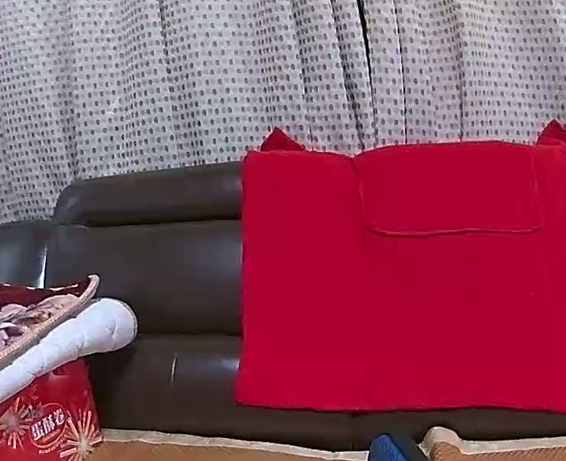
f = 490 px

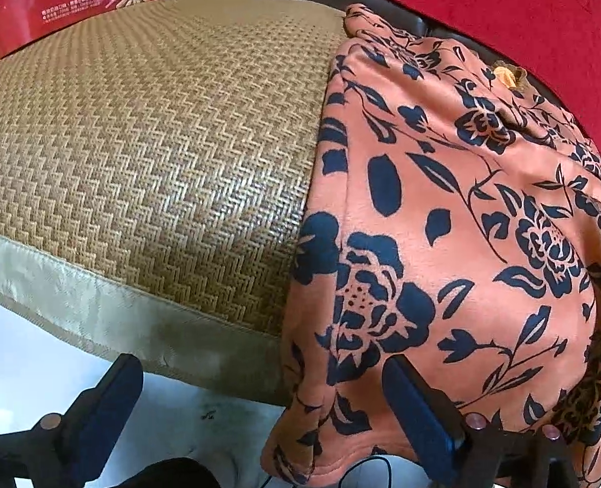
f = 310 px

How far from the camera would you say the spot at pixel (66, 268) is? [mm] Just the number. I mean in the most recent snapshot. 131
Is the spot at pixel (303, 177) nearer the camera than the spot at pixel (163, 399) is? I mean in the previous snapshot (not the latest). nope
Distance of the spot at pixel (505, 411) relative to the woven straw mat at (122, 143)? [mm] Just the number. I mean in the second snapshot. 288
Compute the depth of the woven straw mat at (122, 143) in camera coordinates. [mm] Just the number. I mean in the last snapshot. 147
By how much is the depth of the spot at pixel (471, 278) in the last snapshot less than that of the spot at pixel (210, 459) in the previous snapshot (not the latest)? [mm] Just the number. 581
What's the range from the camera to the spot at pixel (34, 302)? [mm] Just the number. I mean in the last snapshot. 132
